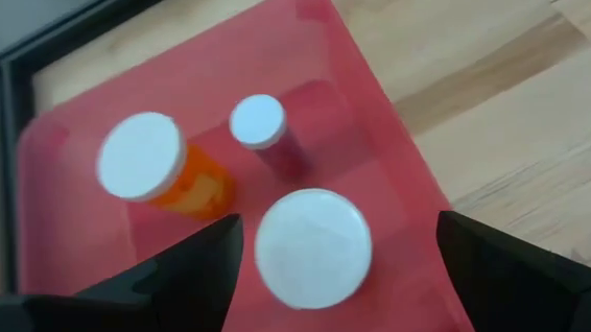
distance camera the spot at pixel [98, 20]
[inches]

12.0 inches

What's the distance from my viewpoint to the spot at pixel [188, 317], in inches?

2.8 inches

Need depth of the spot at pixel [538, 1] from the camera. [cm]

21.1 centimetres

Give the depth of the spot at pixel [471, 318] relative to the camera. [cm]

8.7 centimetres

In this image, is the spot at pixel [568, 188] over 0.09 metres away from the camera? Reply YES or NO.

YES

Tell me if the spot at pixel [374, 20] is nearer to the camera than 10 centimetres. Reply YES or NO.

NO

